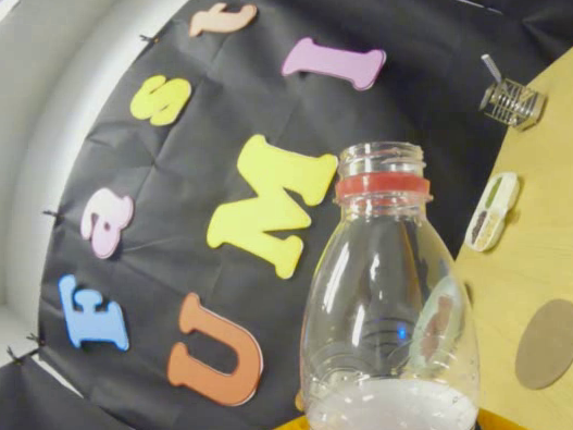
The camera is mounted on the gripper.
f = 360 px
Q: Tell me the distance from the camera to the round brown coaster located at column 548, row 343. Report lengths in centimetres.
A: approximately 27.1 centimetres
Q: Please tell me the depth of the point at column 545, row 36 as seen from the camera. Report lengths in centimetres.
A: approximately 71.9 centimetres
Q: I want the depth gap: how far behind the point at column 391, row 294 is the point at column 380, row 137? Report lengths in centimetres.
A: approximately 73.3 centimetres
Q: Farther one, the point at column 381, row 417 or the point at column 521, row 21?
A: the point at column 521, row 21
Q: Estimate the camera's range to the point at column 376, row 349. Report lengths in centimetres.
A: approximately 8.9 centimetres
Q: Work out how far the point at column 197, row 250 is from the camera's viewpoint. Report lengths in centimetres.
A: approximately 95.1 centimetres
